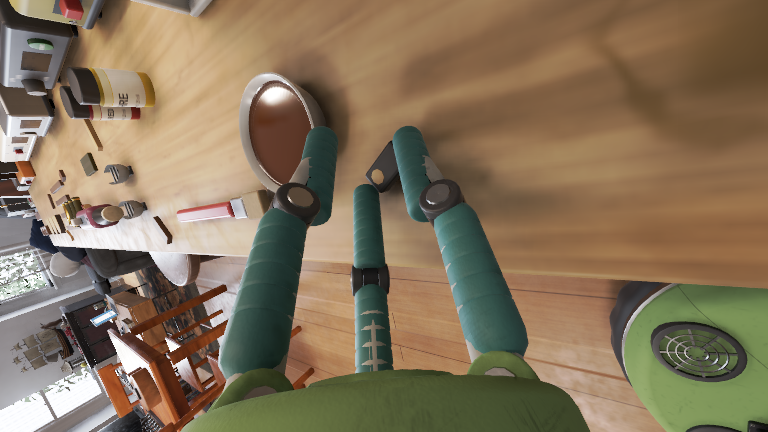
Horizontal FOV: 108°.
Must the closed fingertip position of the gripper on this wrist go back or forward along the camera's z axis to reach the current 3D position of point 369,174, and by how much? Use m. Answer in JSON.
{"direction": "forward", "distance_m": 0.018}

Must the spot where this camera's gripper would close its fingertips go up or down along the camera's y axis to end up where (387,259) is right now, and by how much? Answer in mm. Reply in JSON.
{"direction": "down", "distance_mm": 45}

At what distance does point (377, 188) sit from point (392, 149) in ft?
0.073

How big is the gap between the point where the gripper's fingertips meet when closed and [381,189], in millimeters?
19

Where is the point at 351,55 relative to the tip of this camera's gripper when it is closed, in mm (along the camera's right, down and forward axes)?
(-9, -63, 15)

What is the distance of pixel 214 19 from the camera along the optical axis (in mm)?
194

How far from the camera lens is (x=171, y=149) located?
0.954 feet

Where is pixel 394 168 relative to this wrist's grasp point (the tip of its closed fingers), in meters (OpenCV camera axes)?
(0.013, -0.004, 0.009)

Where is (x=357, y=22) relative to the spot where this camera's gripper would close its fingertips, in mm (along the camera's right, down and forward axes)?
(-5, -75, 8)

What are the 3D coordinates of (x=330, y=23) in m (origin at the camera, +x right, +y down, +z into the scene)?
(-0.028, -0.099, 0.144)

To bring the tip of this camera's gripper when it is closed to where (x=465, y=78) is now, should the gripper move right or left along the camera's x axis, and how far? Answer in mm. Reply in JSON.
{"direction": "right", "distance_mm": 42}

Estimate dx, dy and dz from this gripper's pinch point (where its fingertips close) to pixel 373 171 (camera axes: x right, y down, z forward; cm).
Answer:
(0.3, -0.4, 1.6)

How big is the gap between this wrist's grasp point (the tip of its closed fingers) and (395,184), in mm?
26

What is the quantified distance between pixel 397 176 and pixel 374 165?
0.013m

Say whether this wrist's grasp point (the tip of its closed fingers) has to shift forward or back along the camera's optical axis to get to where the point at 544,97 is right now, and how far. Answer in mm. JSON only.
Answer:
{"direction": "back", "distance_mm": 25}

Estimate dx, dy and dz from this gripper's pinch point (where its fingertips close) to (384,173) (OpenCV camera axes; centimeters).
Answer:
(0.8, -0.2, 1.3)

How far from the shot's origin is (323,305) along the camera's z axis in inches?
67.39

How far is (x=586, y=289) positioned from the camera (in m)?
0.888

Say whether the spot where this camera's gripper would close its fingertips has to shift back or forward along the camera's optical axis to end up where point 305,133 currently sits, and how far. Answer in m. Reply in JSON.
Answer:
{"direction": "forward", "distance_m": 0.033}

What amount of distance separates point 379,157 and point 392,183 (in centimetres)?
1.5
